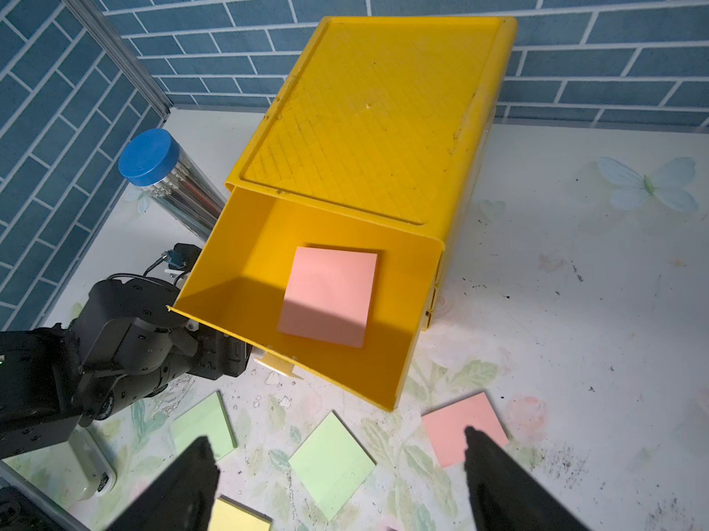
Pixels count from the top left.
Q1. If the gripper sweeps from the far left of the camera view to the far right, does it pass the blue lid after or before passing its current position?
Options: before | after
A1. before

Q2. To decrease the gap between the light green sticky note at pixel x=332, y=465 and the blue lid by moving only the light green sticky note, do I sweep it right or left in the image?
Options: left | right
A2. left

